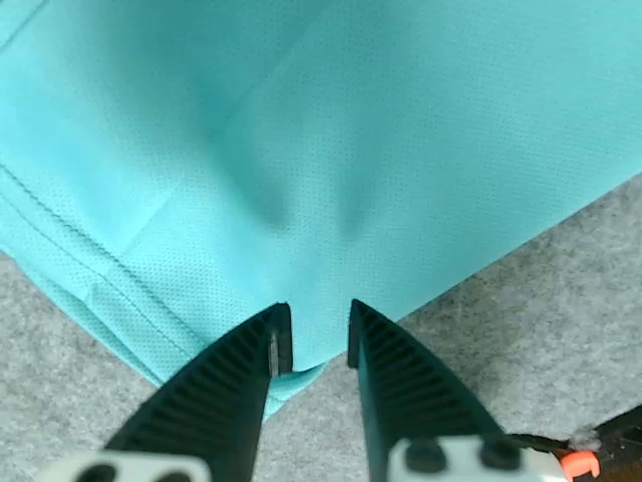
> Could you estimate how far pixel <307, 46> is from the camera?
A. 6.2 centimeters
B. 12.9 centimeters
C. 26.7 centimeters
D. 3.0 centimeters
B
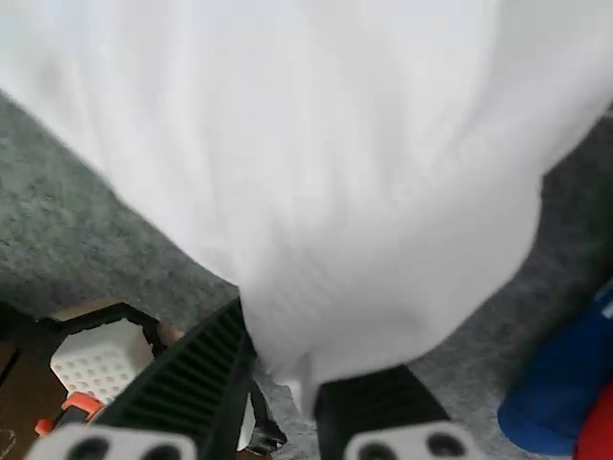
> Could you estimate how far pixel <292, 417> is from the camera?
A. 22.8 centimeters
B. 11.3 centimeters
A
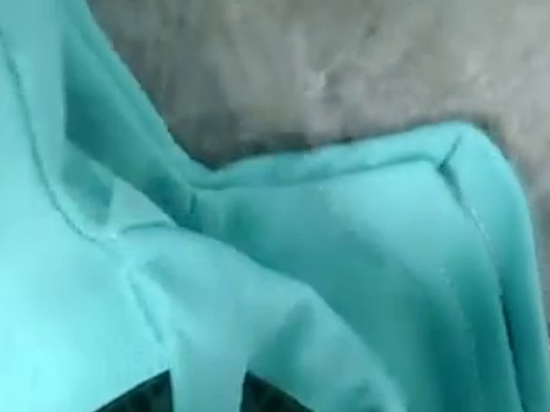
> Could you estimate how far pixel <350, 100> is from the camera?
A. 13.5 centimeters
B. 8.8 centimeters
A
